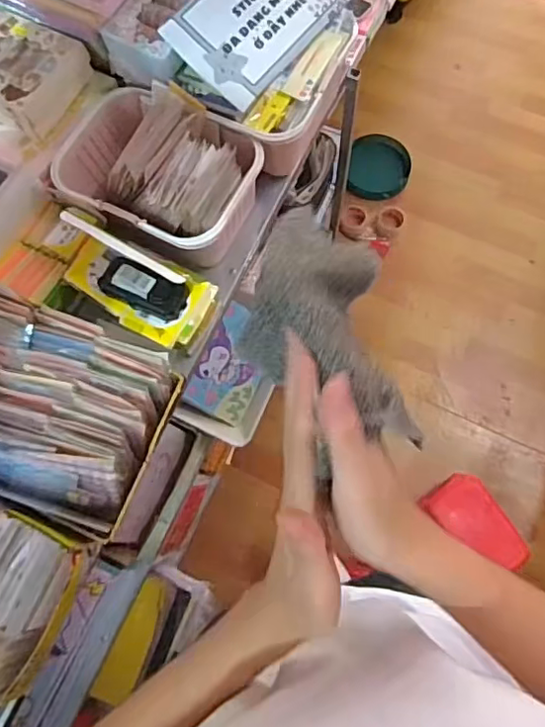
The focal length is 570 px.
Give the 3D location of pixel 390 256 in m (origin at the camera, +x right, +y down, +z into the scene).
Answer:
(0.387, -0.369, 1.819)

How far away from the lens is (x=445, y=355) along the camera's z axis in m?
1.70

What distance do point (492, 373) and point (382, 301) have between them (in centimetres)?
39.0

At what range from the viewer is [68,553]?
65.0 centimetres

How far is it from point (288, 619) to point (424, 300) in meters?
1.55

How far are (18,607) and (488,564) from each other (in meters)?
0.48

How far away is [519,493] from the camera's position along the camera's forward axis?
161.5 cm

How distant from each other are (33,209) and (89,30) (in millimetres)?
237

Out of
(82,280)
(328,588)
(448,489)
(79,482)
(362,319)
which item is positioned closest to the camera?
(328,588)

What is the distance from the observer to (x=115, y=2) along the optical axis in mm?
639

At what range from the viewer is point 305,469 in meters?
0.32

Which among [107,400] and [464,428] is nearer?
[107,400]

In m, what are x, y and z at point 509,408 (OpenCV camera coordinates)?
(0.683, 0.106, 1.655)

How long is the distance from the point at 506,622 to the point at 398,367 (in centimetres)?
142.1

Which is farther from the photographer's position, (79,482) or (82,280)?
(82,280)

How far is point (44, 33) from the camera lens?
0.69 meters

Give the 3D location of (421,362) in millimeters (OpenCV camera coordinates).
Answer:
(453, -25, 1725)

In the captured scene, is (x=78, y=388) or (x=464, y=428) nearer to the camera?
(x=78, y=388)

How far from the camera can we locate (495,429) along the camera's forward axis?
1.65 meters

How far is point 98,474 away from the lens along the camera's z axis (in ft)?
2.09

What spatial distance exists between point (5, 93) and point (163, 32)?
209 mm

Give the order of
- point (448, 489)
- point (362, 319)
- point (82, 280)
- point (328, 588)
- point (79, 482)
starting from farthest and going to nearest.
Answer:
point (362, 319) → point (448, 489) → point (82, 280) → point (79, 482) → point (328, 588)

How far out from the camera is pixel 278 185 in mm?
819
